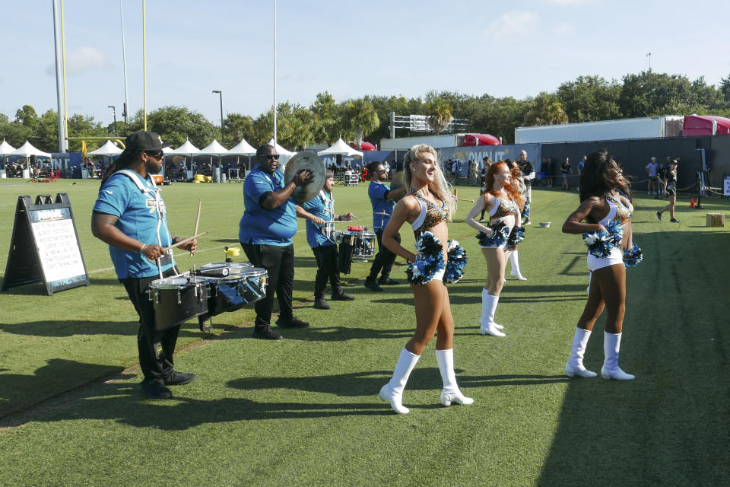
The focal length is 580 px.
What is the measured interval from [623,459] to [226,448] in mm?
2502

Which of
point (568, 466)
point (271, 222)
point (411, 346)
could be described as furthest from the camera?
point (271, 222)

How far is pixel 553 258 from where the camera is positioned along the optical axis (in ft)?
37.8

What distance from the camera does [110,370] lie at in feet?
17.4

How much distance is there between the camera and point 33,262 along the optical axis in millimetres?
8625

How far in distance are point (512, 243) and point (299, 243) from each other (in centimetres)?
746

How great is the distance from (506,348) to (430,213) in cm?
243

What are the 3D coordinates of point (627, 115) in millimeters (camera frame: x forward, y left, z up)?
(78062, -35381, 17255)

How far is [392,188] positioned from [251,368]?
447 centimetres

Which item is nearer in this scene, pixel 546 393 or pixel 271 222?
pixel 546 393

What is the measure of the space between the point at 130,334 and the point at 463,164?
38.5 meters

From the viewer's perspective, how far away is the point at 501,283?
6.19 meters

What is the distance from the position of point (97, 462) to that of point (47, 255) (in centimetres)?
578

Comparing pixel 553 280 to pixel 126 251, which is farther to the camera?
pixel 553 280

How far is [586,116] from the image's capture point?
79.2 metres

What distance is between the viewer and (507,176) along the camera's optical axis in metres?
6.73

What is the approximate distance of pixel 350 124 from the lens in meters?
76.1

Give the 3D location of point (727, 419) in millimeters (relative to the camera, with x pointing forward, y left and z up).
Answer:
(4094, -2559, -1243)

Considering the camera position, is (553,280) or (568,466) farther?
(553,280)

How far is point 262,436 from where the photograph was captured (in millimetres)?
3951

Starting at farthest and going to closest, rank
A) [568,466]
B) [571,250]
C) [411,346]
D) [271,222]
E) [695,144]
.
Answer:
[695,144] > [571,250] > [271,222] > [411,346] > [568,466]

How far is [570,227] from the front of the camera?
477cm

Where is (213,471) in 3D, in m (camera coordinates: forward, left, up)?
(3.48, 0.91, -1.37)
